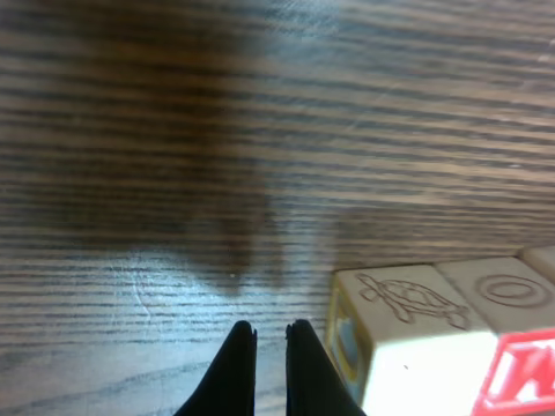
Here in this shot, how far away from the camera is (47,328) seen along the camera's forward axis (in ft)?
0.325

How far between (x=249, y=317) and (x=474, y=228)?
0.071 metres

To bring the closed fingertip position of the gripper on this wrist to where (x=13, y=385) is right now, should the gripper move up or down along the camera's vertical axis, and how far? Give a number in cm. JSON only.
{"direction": "down", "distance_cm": 1.7}

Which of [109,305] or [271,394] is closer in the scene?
[109,305]

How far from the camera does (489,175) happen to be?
104 millimetres

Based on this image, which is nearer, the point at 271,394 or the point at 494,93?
the point at 494,93

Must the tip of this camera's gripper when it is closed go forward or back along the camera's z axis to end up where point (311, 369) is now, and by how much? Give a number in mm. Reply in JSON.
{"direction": "back", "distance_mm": 26}

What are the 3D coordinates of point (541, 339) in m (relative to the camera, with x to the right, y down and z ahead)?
(0.063, 0.031, 0.091)

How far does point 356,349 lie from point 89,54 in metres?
0.089

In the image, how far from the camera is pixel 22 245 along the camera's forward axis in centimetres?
8.8

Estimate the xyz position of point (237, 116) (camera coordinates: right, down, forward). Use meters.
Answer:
(-0.009, -0.021, 0.085)

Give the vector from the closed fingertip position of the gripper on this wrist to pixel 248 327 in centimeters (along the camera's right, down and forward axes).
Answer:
(-0.3, -0.6, -0.7)

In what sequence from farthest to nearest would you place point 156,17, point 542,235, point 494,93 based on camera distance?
point 542,235 → point 494,93 → point 156,17

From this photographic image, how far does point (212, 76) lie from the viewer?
0.264 ft

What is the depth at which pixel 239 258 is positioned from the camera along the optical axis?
0.101m

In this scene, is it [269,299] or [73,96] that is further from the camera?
[269,299]

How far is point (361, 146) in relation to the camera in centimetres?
9.4

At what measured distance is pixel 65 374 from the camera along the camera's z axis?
10.7 centimetres

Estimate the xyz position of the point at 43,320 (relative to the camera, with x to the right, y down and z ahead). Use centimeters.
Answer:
(-6.3, 3.0, 9.8)

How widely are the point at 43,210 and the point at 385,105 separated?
8.5 centimetres

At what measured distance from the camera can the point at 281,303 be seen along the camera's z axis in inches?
4.33

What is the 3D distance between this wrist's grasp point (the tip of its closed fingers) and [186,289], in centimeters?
2.5

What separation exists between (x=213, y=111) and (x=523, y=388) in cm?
10.3

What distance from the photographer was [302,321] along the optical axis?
3.56 inches

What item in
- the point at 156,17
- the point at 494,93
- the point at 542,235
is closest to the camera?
the point at 156,17

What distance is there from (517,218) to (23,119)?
131 millimetres
